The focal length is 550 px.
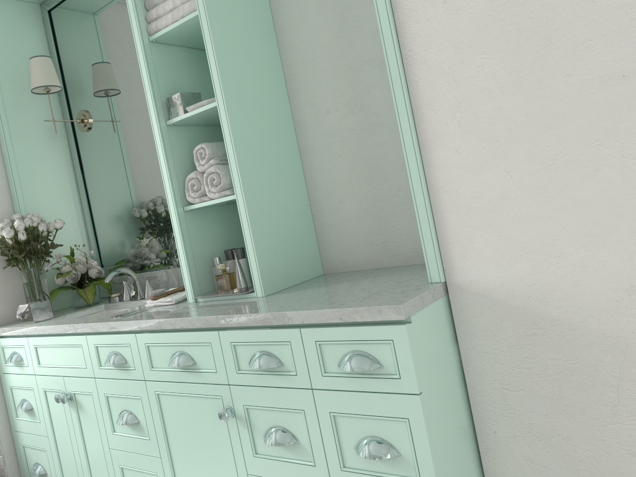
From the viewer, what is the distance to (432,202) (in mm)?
1844

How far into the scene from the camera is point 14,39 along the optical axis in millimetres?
3614

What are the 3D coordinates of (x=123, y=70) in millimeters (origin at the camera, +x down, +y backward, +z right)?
(-886, -3366, -1187)

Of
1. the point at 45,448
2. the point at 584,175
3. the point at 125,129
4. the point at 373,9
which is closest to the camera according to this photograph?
the point at 584,175

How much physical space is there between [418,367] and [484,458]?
1.62 ft

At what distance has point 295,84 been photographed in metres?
2.63

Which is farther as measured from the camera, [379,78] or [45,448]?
[45,448]

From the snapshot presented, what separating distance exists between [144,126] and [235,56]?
1157 millimetres

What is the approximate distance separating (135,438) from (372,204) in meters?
1.53

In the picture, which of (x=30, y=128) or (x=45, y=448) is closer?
(x=45, y=448)

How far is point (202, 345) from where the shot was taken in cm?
216

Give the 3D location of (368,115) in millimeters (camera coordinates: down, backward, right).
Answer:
(-438, -2420, 223)

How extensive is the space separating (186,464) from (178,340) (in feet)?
1.83

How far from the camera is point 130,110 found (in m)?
3.38

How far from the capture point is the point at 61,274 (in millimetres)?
3397

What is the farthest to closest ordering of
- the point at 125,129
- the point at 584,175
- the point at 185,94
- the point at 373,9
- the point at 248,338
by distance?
the point at 125,129 → the point at 185,94 → the point at 373,9 → the point at 248,338 → the point at 584,175

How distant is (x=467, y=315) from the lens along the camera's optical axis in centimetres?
182

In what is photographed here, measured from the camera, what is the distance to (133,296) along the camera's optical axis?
10.7 feet

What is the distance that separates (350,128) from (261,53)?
1.79 feet

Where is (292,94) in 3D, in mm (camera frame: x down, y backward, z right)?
(-584, -2649, -124)

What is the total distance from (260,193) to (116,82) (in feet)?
5.28

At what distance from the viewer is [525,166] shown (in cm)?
165

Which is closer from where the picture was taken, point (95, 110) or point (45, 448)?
point (45, 448)
